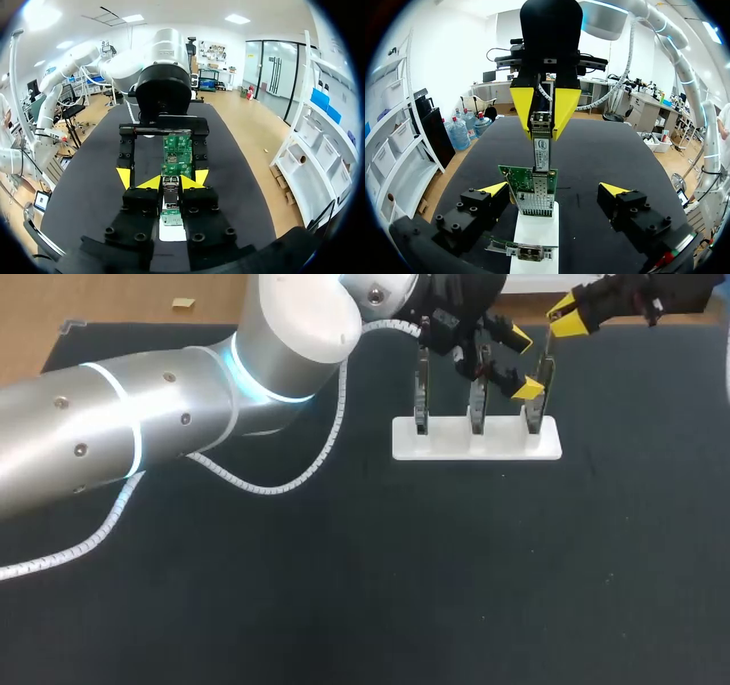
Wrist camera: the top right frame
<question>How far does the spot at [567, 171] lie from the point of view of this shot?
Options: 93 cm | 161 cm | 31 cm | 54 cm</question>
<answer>31 cm</answer>
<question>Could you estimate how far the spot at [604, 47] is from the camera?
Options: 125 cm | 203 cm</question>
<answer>203 cm</answer>
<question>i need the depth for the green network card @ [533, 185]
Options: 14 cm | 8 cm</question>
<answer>14 cm</answer>
